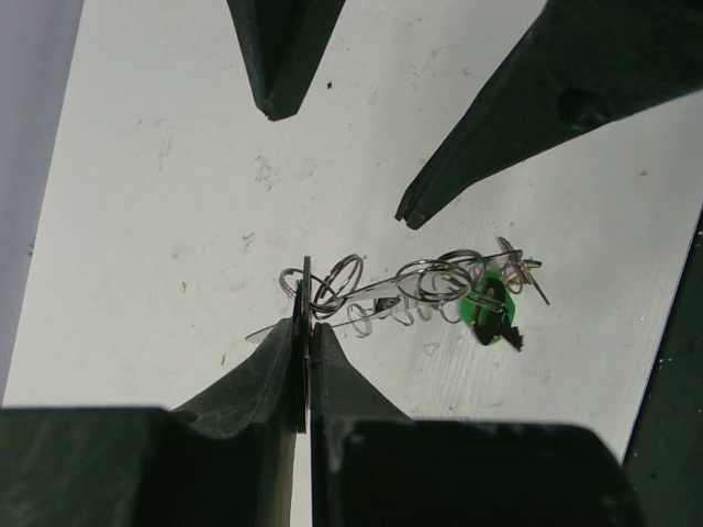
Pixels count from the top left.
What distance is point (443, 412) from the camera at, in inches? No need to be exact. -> about 15 in
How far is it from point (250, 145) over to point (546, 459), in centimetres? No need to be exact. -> about 47 cm
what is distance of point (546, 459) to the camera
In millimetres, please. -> about 32 mm
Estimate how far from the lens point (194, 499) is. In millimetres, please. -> about 44 mm
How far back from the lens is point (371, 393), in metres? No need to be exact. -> about 0.09 m
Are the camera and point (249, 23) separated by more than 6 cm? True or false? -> true
